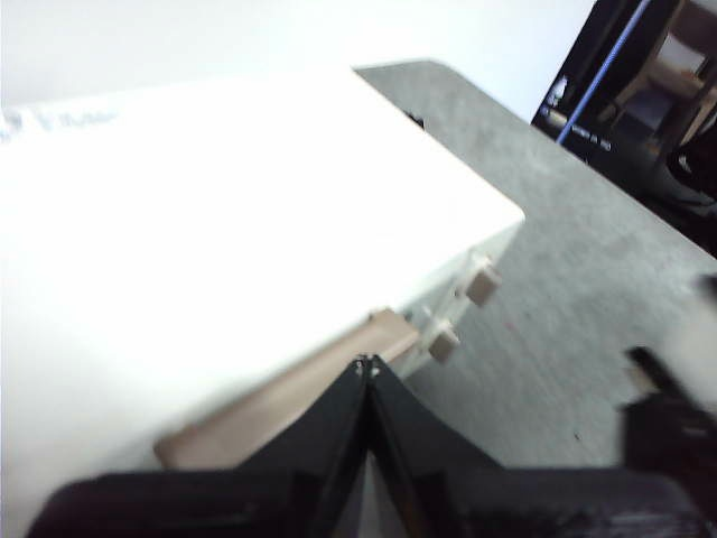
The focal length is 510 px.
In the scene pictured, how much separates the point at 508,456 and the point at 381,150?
11.71 inches

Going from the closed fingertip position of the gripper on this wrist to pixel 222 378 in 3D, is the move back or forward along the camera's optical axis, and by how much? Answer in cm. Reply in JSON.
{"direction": "forward", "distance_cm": 8.9}

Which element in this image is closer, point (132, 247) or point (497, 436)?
point (132, 247)

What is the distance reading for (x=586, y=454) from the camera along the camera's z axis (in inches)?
19.24

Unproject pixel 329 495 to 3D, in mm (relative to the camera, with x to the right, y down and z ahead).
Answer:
(-6, 34, 77)

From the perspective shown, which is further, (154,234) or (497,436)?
(497,436)

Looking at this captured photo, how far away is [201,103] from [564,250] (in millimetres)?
547

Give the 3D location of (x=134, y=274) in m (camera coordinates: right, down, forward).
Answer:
(-0.106, 0.002, 0.234)

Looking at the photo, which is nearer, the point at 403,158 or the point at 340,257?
the point at 340,257

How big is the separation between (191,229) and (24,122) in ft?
0.393

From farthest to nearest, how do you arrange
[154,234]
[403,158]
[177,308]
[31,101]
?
1. [31,101]
2. [403,158]
3. [154,234]
4. [177,308]

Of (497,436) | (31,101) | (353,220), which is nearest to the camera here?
(353,220)

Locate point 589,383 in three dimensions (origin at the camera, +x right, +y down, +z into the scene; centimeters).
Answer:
(24.2, 12.4, 55.5)

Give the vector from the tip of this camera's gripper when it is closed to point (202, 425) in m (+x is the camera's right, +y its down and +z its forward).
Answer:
(-0.067, 0.033, 0.082)

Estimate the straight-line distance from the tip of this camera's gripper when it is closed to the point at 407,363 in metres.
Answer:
0.310

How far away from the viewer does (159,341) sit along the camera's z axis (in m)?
0.215

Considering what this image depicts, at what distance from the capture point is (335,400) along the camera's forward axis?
10.3cm

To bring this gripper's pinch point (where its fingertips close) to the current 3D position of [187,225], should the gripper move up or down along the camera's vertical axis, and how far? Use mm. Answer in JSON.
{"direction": "up", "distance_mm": 52}

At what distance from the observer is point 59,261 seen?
0.747 feet

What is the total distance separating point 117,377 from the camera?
0.655ft

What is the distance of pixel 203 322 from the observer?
0.746 feet

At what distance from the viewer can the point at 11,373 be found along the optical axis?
7.44 inches

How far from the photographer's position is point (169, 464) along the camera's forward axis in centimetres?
19.4

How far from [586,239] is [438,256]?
0.535m

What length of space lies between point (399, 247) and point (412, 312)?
0.054m

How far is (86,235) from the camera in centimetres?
24.1

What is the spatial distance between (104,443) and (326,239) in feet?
0.489
